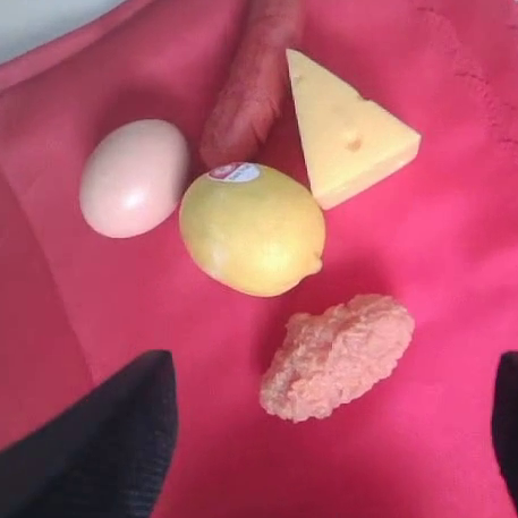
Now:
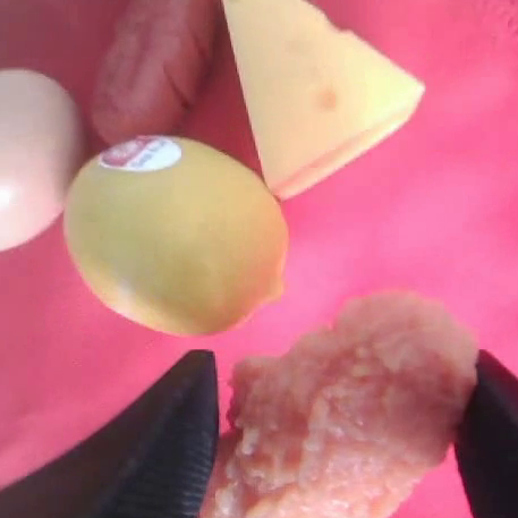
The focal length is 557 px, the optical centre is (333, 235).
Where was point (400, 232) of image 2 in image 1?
[406, 238]
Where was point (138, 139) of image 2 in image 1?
[232, 164]
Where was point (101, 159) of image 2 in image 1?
[208, 174]
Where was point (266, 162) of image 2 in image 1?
[314, 183]
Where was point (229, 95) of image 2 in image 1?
[290, 141]
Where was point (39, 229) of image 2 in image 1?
[156, 227]
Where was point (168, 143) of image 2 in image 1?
[251, 166]
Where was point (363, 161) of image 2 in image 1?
[381, 187]
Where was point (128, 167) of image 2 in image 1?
[226, 179]
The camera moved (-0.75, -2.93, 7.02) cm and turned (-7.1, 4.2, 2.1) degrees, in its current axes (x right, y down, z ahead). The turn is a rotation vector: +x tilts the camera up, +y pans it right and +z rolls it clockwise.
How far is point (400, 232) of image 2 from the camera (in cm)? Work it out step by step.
In image 1: (406, 238)
Lens distortion: small
Corrected for the turn = (406, 238) rotated by (7.1, -4.2, -2.1) degrees = (364, 167)
Parallax in y = 167 - 232 = -65 px
Pixels from centre = 167 - 235 = -68 px
Depth = (focal length × move down - pixels from centre × move ahead) / parallax = (557 × (-2.93) - (-68) × 7.02) / (-65) = (-1632.01 - (-477.36)) / (-65) = -1154.65 / (-65) = 17.8 cm
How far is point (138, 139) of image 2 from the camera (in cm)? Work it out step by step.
In image 1: (232, 164)
Lens distortion: small
Corrected for the turn = (232, 164) rotated by (7.1, -4.2, -2.1) degrees = (182, 95)
Parallax in x = 182 - 138 = 44 px
Pixels from centre = 182 - 333 = -151 px
Depth = (focal length × move right - pixels from centre × move ahead) / parallax = (557 × (-0.75) - (-151) × 7.02) / 44 = (-417.75 - (-1060.02)) / 44 = 642.27 / 44 = 14.6 cm
